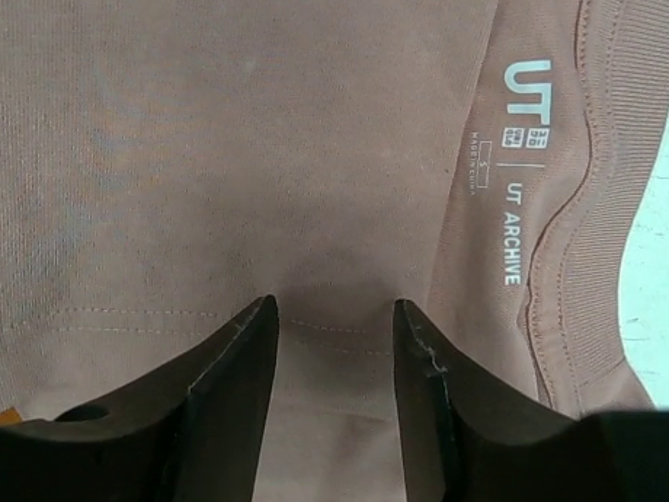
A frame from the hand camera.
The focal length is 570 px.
[request] checking depth order, the surface at x=154, y=336 or the surface at x=182, y=96 nearer the camera?
[reply] The surface at x=182, y=96 is nearer.
[request] Roughly how far is the surface at x=218, y=141 from the surface at x=454, y=486 in the actual scene? Roughly is fine.
[reply] Roughly 10 cm.
[request] the surface at x=336, y=400 further from lens than the surface at x=306, y=154
(yes/no)
[reply] Yes.
[request] Depth check: which is nearer the camera, the surface at x=454, y=486 or the surface at x=435, y=259?
[reply] The surface at x=454, y=486, by the look of it.
[request] Checking: how far is the surface at x=218, y=141 from my camera right now? Roughly is fine.
[reply] It's about 14 cm away.
[request] How far do you reckon the surface at x=306, y=154 is from the surface at x=182, y=96? Roughly is fine.
[reply] Just about 3 cm.
